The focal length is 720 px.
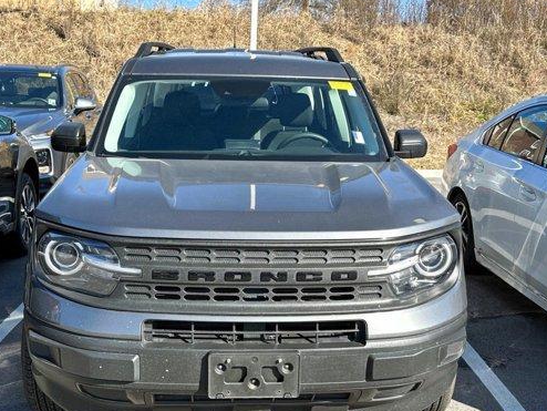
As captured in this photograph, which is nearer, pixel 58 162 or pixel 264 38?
pixel 58 162

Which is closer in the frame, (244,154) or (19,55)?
(244,154)

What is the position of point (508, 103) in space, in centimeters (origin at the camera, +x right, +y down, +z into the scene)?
(573, -248, 1782)

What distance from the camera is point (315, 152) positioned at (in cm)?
414

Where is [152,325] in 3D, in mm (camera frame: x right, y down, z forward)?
(-461, 454, 2731)

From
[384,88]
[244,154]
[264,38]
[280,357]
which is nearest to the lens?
[280,357]

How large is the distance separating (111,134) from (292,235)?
1.77 meters

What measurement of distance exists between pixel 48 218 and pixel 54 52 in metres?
18.5

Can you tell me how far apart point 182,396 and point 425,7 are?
21.2m

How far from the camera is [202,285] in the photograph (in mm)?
2752

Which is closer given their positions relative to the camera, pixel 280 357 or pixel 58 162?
pixel 280 357

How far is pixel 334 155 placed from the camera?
4.07 metres

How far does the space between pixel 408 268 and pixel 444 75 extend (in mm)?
17275

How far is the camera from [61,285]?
2.85m

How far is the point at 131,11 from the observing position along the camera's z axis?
73.4 ft

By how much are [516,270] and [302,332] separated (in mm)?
2688

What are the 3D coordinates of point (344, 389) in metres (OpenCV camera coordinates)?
(0.27, 0.71, 2.77)

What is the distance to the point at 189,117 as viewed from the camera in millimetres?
4266

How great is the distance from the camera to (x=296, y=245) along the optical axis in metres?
2.78

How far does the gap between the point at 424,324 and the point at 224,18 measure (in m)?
20.3

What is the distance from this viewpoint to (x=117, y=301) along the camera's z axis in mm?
2764

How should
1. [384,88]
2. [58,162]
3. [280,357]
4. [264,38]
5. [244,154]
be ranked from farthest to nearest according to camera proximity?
[264,38]
[384,88]
[58,162]
[244,154]
[280,357]

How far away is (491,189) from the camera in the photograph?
218 inches
